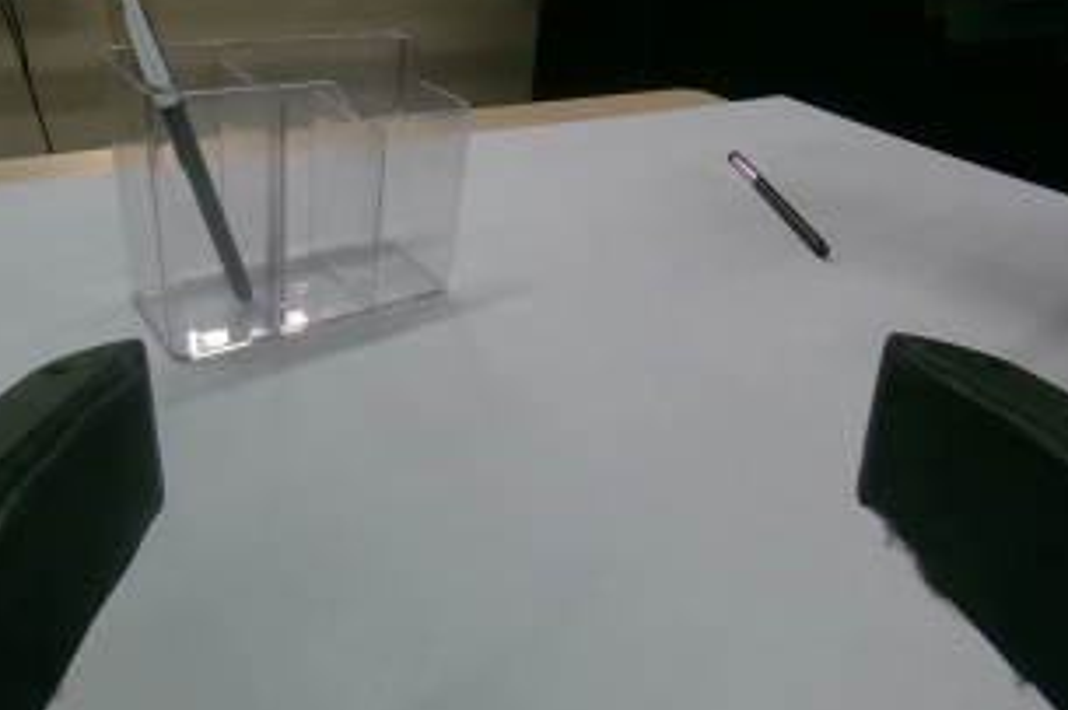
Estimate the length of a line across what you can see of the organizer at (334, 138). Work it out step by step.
True size ≈ 12.9 cm
Edges: (124, 204), (460, 186)
Apparent size = √((460 − 124)² + (204 − 186)²) = 336 px
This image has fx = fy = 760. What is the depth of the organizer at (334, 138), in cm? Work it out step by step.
Distance = focal length × true size ÷ apparent size = 760 × 12.9 ÷ 336 = 29.2 cm
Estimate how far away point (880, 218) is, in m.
0.474
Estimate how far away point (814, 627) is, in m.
0.210
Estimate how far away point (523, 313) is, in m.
0.339
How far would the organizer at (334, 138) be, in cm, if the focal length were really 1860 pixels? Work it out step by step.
Distance = focal length × true size ÷ apparent size = 1860 × 12.9 ÷ 336 = 71.4 cm
